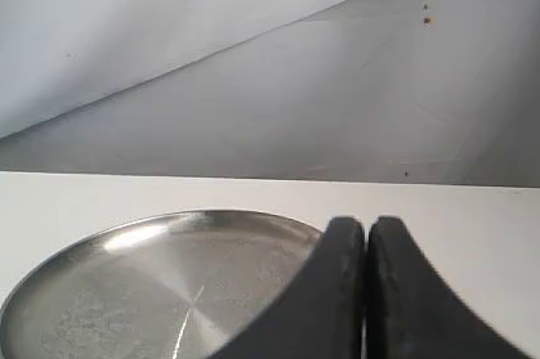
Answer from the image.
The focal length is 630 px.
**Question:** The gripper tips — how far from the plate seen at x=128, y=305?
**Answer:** 42.3 centimeters from the fingertips.

